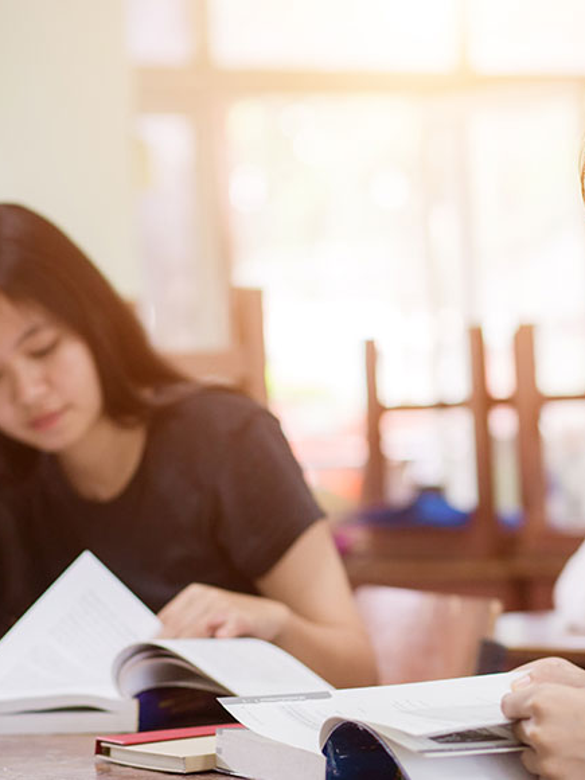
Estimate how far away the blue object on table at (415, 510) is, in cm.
563.4
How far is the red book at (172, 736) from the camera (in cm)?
195.2
